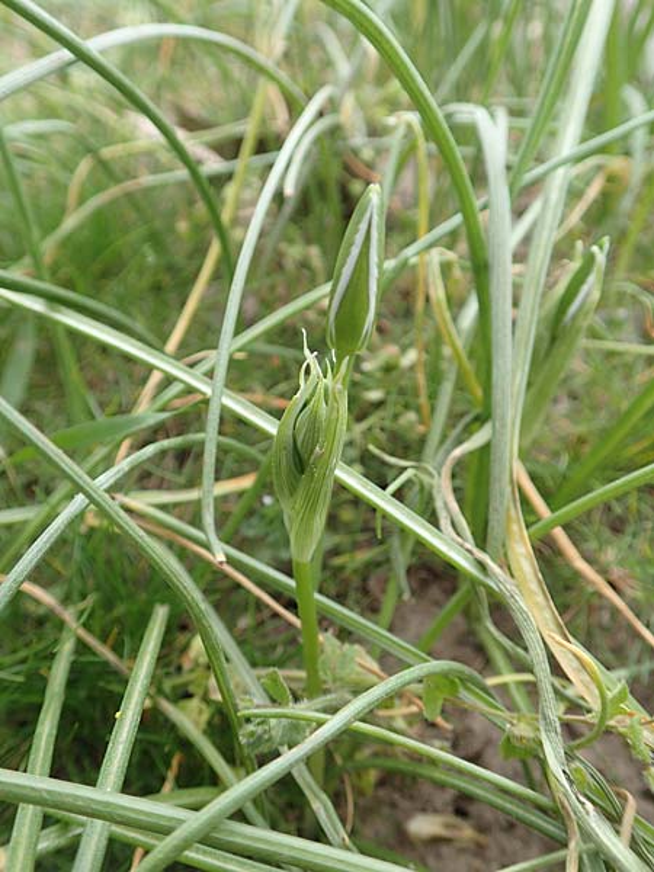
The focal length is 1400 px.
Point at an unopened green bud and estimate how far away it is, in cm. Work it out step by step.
Location: (310, 455)
Opposite edges: (297, 560), (314, 356)
Span in pixels = √((314 - 297)² + (560 - 356)²) = 205 px
True span ≈ 3.3 cm
Depth = focal length · true span / span in pixels = 1400 · 3.3 / 205 = 22.5 cm
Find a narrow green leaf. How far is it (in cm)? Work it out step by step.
Location: (96, 432)
Opposite edges: (9, 458), (172, 413)
Span in pixels = √((172 - 9)² + (458 - 413)²) = 169 px
True span ≈ 3.4 cm
Depth = focal length · true span / span in pixels = 1400 · 3.4 / 169 = 28.2 cm
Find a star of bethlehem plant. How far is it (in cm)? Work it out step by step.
Location: (324, 412)
Opposite edges: (307, 695), (372, 185)
Span in pixels = √((372 - 307)² + (695 - 185)²) = 514 px
True span ≈ 8.4 cm
Depth = focal length · true span / span in pixels = 1400 · 8.4 / 514 = 22.9 cm
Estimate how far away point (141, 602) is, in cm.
29.9
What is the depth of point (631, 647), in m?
0.33
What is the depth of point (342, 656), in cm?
26.5
